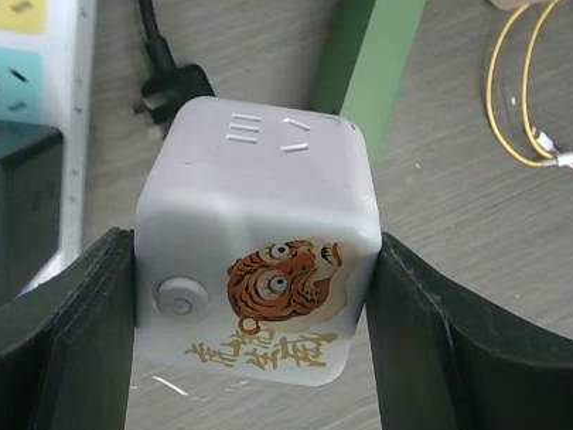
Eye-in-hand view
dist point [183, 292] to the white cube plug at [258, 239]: 2cm
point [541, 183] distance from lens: 38cm
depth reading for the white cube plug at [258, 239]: 12cm
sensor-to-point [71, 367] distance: 8cm
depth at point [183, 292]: 13cm
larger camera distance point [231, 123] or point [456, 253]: point [456, 253]
